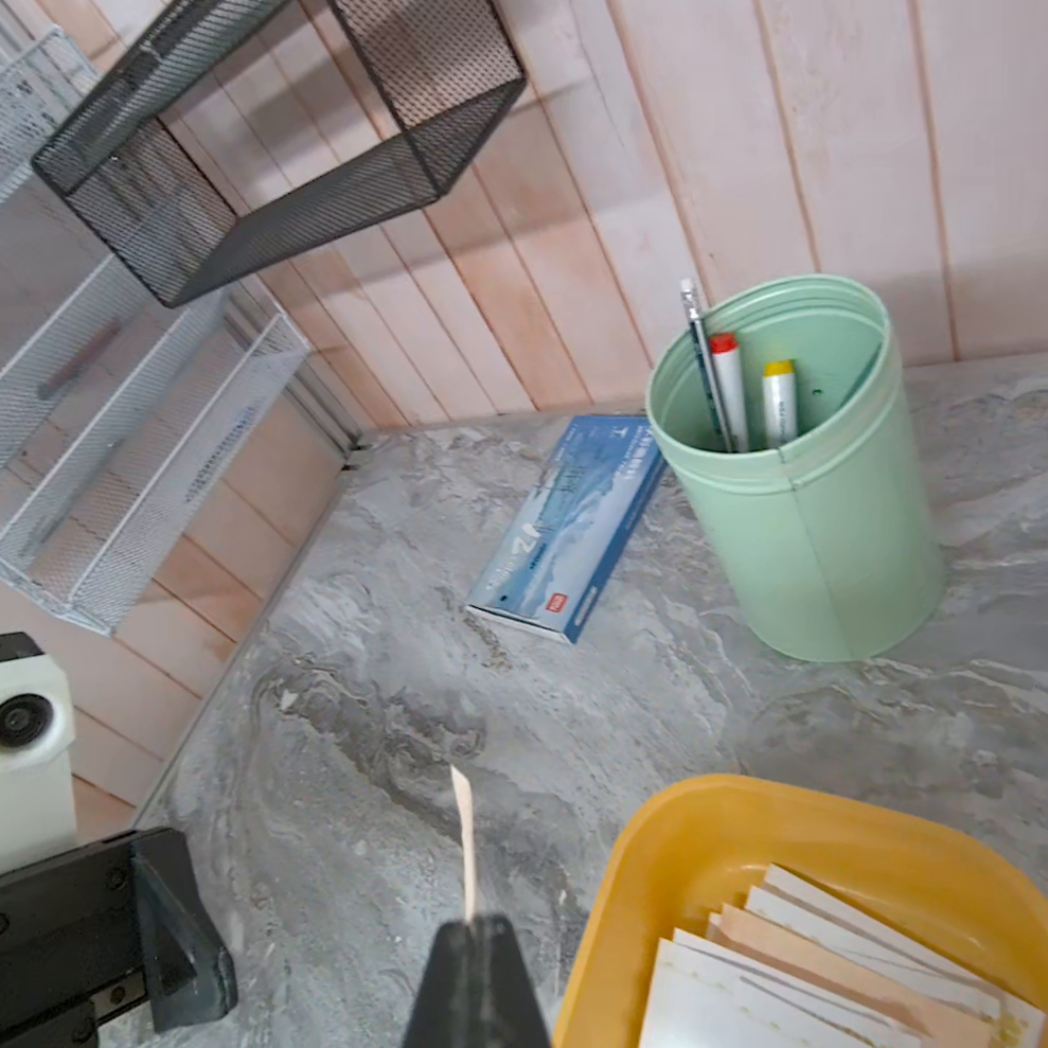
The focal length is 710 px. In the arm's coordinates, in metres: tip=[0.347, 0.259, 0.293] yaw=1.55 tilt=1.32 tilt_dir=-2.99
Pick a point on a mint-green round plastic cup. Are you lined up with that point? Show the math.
Mint-green round plastic cup: at (812, 514)
Where the gripper would land if it went straight down: below the picture
Gap right in the picture ≈ 0.066 m
Gap up in the picture ≈ 0.204 m
Picture right, in the arm's axes = (cos(yaw), sin(yaw)) = (cos(1.55), sin(1.55)) = (0.021, 1.000)
Picture up, in the arm's axes = (-sin(yaw), cos(yaw)) = (-1.000, 0.021)
Move = gap right · picture right + gap up · picture up = 0.066 · (0.021, 1.000) + 0.204 · (-1.000, 0.021) = (-0.203, 0.070) m
Goal = tip + move = (0.347, 0.259) + (-0.203, 0.070) = (0.144, 0.329) m
Length of the move = √((-0.203)² + 0.070²) = 0.215 m
Lined up (within 0.02 m)? 0.215 ≥ 0.02, so no
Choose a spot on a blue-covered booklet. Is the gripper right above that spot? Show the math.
Blue-covered booklet: at (536, 588)
Where the gripper would land if it went straight down: below the picture
Gap right in the picture ≈ -0.121 m
Gap up in the picture ≈ 0.335 m
Picture right, in the arm's axes = (cos(yaw), sin(yaw)) = (cos(1.55), sin(1.55)) = (0.021, 1.000)
Picture up, in the arm's axes = (-sin(yaw), cos(yaw)) = (-1.000, 0.021)
Move = gap right · picture right + gap up · picture up = -0.121 · (0.021, 1.000) + 0.335 · (-1.000, 0.021) = (-0.338, -0.114) m
Goal = tip + move = (0.347, 0.259) + (-0.338, -0.114) = (0.009, 0.145) m
Length of the move = √((-0.338)² + (-0.114)²) = 0.357 m
Lined up (within 0.02 m)? 0.357 ≥ 0.02, so no
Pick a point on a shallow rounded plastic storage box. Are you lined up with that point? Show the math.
Shallow rounded plastic storage box: at (706, 836)
Where the gripper would land if it went straight down: below the picture
Gap right in the picture ≈ -0.032 m
Gap up in the picture ≈ 0.126 m
Picture right, in the arm's axes = (cos(yaw), sin(yaw)) = (cos(1.55), sin(1.55)) = (0.021, 1.000)
Picture up, in the arm's axes = (-sin(yaw), cos(yaw)) = (-1.000, 0.021)
Move = gap right · picture right + gap up · picture up = -0.032 · (0.021, 1.000) + 0.126 · (-1.000, 0.021) = (-0.127, -0.029) m
Goal = tip + move = (0.347, 0.259) + (-0.127, -0.029) = (0.220, 0.230) m
Length of the move = √((-0.127)² + (-0.029)²) = 0.130 m
Lined up (within 0.02 m)? 0.130 ≥ 0.02, so no
